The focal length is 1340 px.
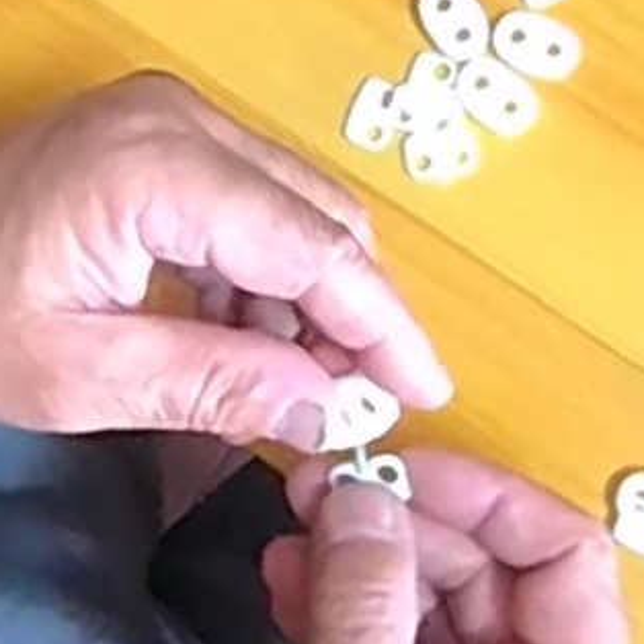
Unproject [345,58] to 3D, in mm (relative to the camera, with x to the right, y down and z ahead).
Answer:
(6, -72, 361)

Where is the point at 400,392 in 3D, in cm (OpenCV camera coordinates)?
(1.7, 1.5, 29.4)

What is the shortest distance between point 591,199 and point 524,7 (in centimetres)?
5.6

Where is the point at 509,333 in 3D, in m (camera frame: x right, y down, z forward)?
(0.050, 0.003, 0.354)

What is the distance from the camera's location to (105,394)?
285 mm

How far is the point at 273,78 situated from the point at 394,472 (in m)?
0.117

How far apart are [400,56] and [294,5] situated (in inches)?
1.31

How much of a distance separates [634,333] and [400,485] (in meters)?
0.082

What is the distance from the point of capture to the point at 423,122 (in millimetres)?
357

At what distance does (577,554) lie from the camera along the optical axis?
0.299 m

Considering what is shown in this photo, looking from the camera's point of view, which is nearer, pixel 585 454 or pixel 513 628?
pixel 513 628

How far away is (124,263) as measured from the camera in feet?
0.934

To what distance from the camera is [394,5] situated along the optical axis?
36.2 centimetres

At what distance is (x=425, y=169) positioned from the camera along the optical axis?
1.168ft

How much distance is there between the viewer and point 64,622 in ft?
1.369

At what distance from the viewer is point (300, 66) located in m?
0.363

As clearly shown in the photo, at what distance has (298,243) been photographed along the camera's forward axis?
0.278 m

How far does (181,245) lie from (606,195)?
0.130m

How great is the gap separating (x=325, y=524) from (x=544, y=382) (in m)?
0.079
